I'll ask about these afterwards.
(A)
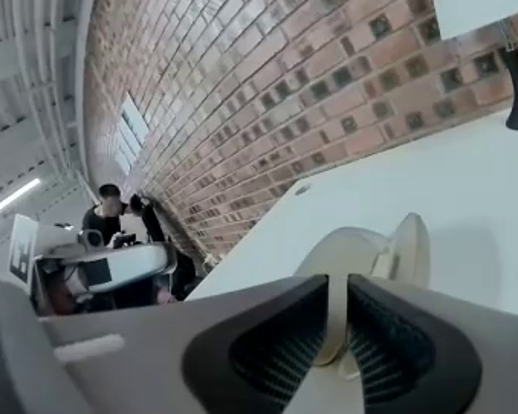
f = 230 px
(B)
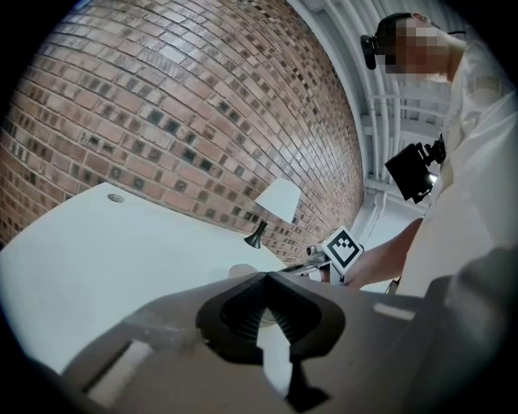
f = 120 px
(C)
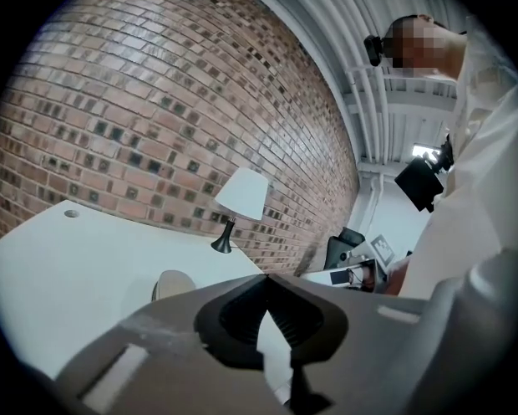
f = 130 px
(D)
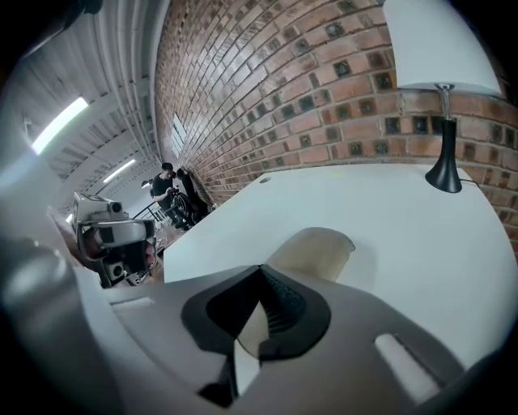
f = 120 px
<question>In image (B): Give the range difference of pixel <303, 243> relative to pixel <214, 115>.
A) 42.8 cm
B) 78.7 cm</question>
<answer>B)</answer>
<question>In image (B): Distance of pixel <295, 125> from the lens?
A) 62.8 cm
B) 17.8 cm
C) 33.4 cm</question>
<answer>A)</answer>
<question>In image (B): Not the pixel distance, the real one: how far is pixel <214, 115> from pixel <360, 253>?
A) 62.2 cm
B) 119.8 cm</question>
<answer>A)</answer>
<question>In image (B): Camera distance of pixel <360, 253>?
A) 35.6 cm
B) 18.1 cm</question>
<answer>B)</answer>
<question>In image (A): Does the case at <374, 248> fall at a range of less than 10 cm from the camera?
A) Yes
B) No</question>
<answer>B)</answer>
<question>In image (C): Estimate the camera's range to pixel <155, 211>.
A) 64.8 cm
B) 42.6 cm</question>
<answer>B)</answer>
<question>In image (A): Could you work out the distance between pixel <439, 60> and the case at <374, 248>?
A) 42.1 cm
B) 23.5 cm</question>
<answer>A)</answer>
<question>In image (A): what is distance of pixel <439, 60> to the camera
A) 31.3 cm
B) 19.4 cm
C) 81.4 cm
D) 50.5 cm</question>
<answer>A)</answer>
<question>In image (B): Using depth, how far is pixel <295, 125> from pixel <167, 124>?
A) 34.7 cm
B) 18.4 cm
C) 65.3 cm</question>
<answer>C)</answer>
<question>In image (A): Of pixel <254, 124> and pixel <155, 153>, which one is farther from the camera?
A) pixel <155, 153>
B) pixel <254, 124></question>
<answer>A)</answer>
